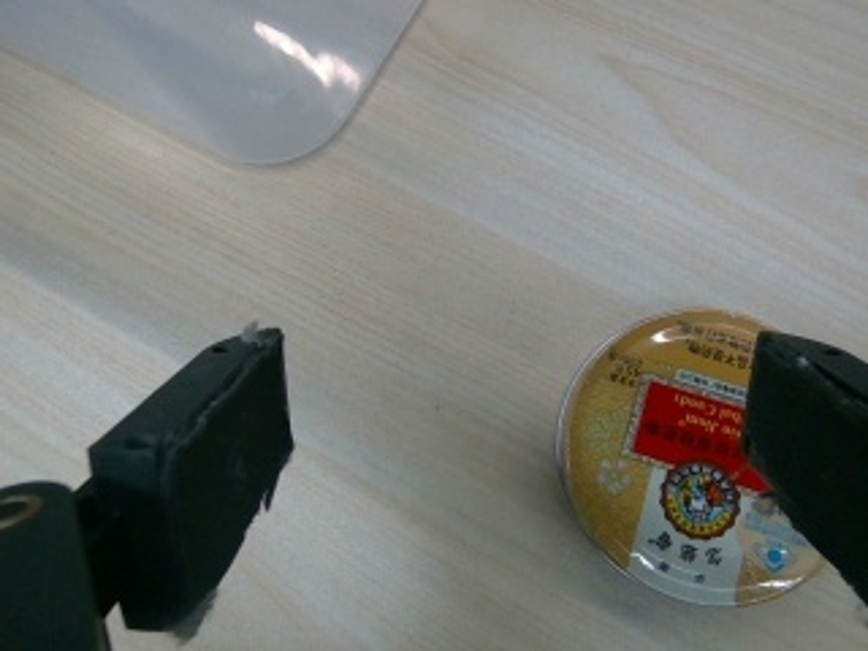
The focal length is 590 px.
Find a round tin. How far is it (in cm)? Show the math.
Location: (684, 522)
Edges: (643, 324), (713, 603)
Apparent span = √((713 - 643)² + (603 - 324)²) = 288 px
Real span ≈ 6.7 cm
Depth = focal length · real span / apparent span = 590 · 6.7 / 288 = 13.7 cm
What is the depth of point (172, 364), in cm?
17.5
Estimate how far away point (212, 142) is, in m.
0.19
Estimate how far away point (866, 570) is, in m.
0.07
